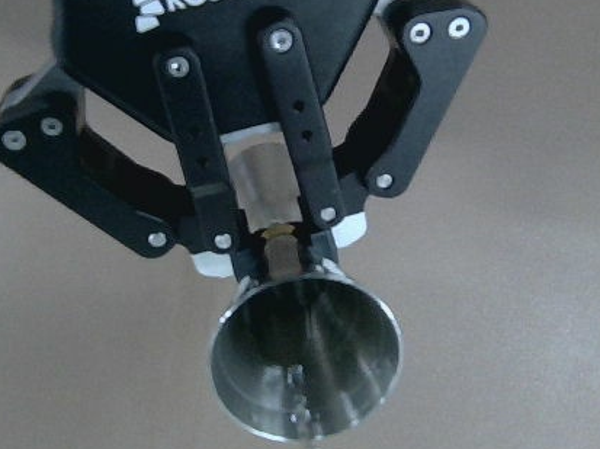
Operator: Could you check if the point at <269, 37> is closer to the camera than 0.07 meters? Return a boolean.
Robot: False
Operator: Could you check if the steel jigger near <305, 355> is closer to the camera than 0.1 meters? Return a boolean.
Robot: False
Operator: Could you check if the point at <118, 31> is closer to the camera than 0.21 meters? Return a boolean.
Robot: True
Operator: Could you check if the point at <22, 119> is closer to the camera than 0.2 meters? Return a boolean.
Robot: True
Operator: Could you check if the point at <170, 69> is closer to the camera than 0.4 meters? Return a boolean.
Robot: True
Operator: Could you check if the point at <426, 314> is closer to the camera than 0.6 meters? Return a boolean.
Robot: True
